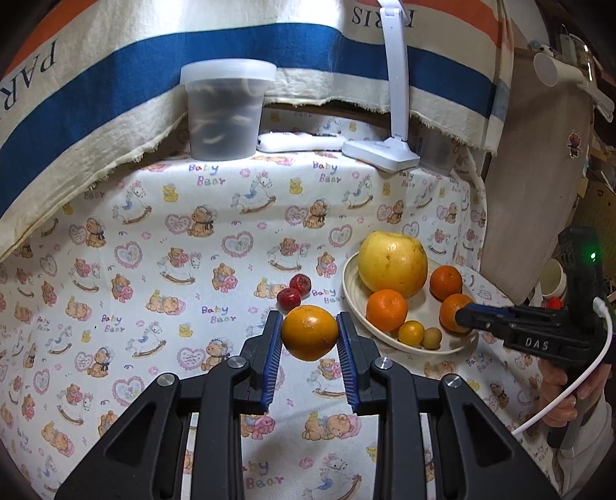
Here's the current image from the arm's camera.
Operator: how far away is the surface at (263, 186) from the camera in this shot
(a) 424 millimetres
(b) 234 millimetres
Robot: (b)
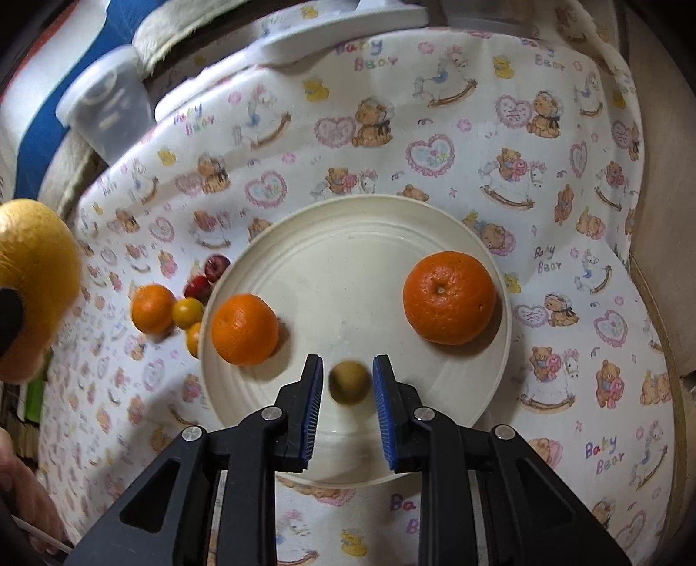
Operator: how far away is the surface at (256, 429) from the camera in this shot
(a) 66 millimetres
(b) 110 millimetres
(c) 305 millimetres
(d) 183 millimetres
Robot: (a)
